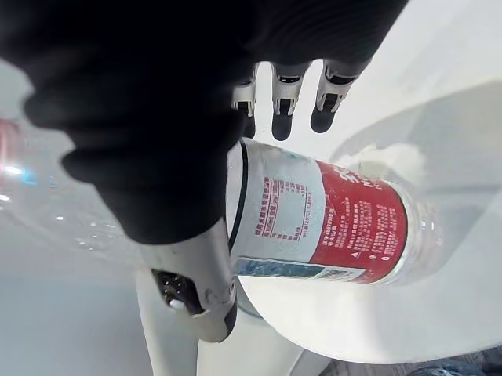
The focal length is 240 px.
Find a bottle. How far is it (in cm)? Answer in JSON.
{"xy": [307, 218], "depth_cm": 9.8}
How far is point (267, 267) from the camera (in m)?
0.103
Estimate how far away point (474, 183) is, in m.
0.126
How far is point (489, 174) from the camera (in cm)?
12.0
